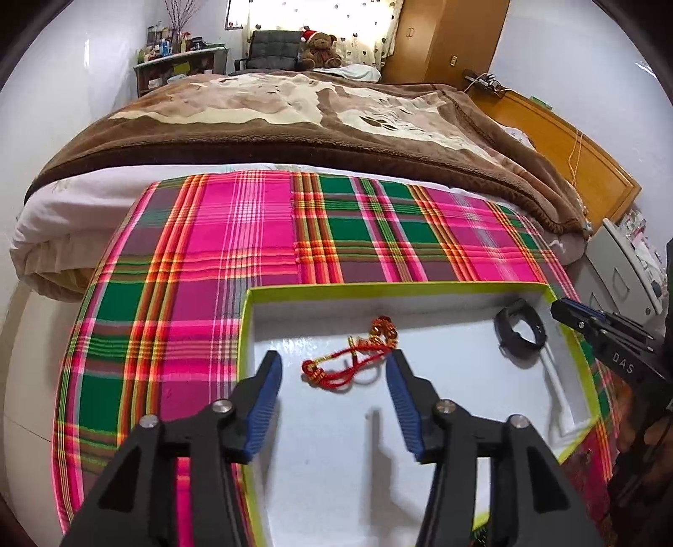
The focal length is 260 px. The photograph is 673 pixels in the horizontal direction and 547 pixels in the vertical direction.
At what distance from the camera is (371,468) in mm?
116

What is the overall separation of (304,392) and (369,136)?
0.56m

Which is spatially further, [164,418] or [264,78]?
[264,78]

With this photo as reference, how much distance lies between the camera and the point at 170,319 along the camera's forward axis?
150 mm

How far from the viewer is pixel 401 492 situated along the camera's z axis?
10.9 centimetres

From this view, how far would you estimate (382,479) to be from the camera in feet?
0.37

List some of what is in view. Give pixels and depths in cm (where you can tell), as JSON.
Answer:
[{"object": "wristband", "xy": [520, 330]}, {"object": "grey drawer cabinet", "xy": [623, 269]}, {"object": "green-rimmed tray", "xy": [379, 288], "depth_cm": 15.8}]

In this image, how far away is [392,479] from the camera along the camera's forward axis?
113 mm

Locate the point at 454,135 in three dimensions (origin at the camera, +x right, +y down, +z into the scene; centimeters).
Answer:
(49.1, -62.2, 82.7)

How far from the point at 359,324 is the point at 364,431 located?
6.9cm

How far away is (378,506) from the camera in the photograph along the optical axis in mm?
102

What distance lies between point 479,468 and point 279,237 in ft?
0.77

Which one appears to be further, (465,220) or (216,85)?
(216,85)

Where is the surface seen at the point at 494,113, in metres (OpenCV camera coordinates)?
(1.100, -1.194, 1.186)

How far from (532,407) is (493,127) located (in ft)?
4.18

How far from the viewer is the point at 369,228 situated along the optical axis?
0.24 meters

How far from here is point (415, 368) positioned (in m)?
0.16

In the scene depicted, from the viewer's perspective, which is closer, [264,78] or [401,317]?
[401,317]
